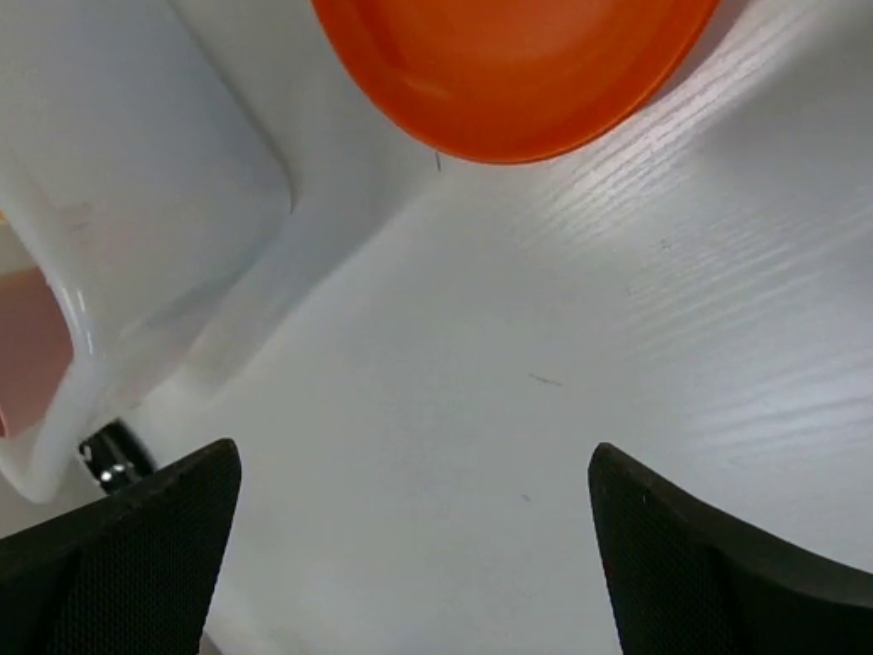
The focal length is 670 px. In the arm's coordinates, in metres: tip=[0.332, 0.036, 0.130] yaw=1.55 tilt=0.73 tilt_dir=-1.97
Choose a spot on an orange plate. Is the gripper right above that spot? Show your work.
Orange plate: pixel (500, 64)
Going straight down, the gripper lands at: (645, 268)
Error right in the image ~ -0.055 m
Error up in the image ~ 0.058 m
Image right, in the arm's axes = (cos(yaw), sin(yaw)) = (cos(1.55), sin(1.55)) = (0.021, 1.000)
Image up, in the arm's axes = (-sin(yaw), cos(yaw)) = (-1.000, 0.021)
Move = error right * image right + error up * image up = -0.055 * (0.021, 1.000) + 0.058 * (-1.000, 0.021) = (-0.059, -0.054) m
Target = tip + move = (0.332, 0.036) + (-0.059, -0.054) = (0.273, -0.018) m
Length of the move = sqrt((-0.059)**2 + (-0.054)**2) = 0.080 m
Lined up (within 0.02 m)? 0.080 >= 0.02, so no
